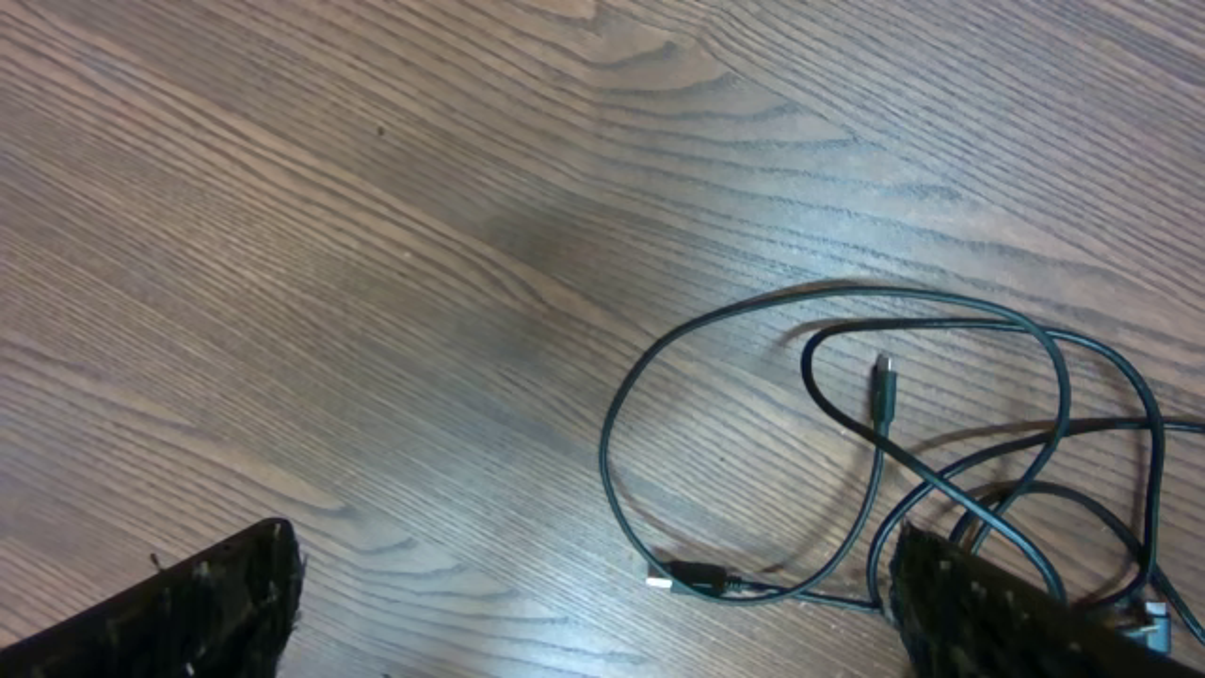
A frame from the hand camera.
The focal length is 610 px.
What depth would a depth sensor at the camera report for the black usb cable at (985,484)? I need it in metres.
roughly 0.298 metres
